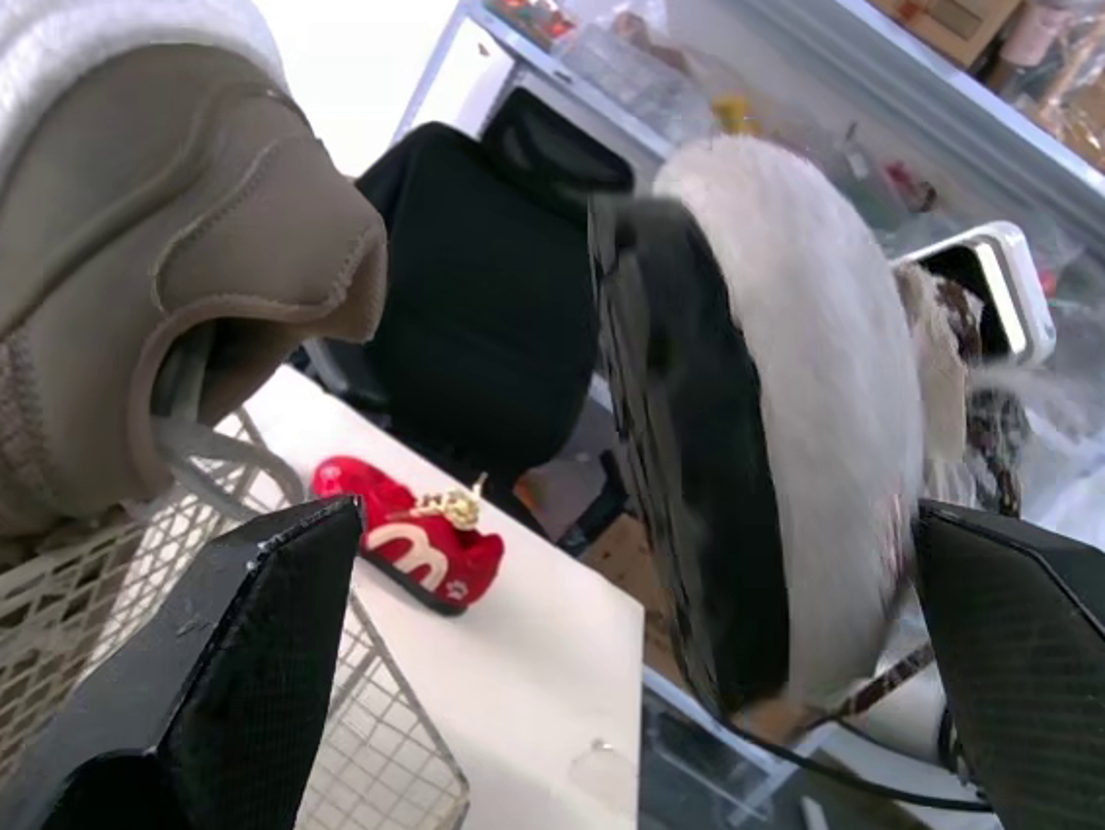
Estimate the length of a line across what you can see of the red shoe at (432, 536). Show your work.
Physical size: about 15.9 cm
Opposite edges: (332, 458), (491, 582)
Size in pixels = sqrt((491 - 332)^2 + (582 - 458)^2) = 202 px
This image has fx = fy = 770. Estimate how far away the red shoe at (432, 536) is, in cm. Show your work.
Depth = focal length * physical size / size in pixels = 770 * 15.9 / 202 = 60.6 cm
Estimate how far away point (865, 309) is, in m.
0.092
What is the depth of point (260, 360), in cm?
19.4
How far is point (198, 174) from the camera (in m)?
0.159
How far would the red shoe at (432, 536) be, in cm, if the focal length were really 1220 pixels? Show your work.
Depth = focal length * physical size / size in pixels = 1220 * 15.9 / 202 = 96.0 cm
